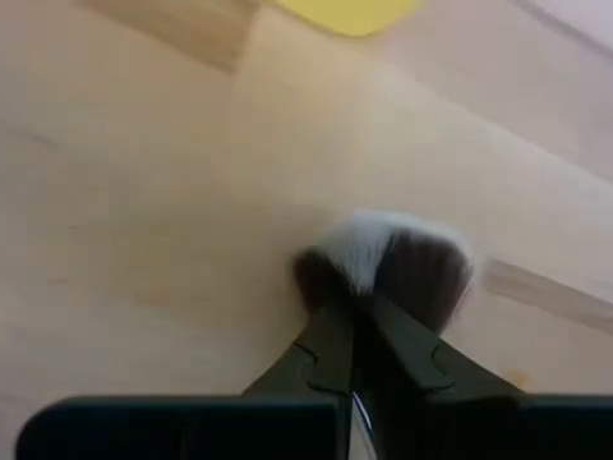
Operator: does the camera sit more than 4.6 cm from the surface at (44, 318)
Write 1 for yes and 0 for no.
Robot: 1
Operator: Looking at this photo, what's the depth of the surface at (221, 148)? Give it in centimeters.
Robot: 11.3 cm from the camera.
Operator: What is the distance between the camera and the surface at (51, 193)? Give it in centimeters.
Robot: About 10.0 cm.
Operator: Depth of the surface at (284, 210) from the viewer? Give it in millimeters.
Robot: Maybe 118 mm.
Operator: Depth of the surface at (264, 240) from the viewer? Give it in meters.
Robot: It's roughly 0.116 m from the lens.
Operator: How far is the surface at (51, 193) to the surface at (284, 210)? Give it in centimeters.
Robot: Looks like 5.8 cm.
